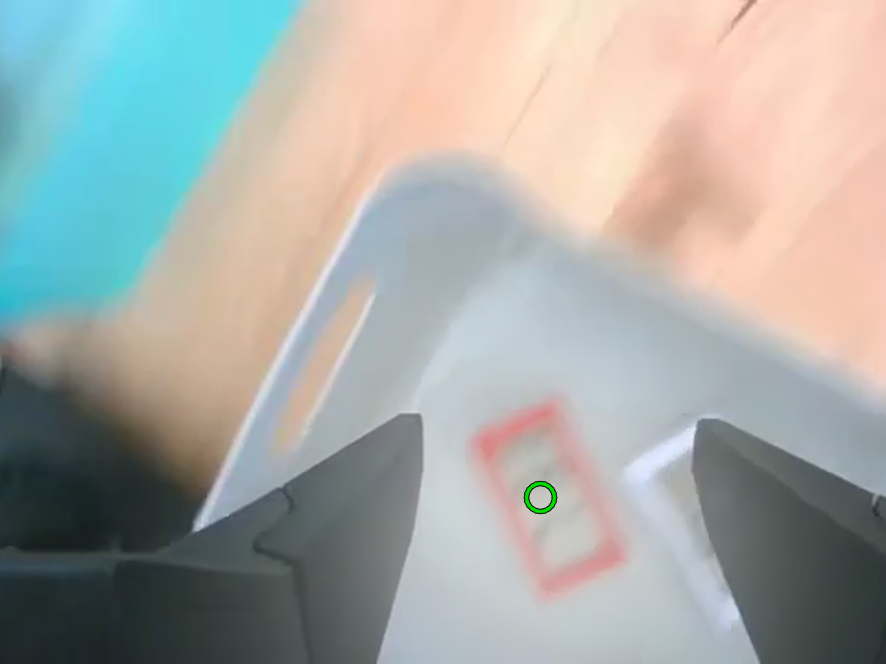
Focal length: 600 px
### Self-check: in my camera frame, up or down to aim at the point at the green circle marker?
Down, in its own frame.

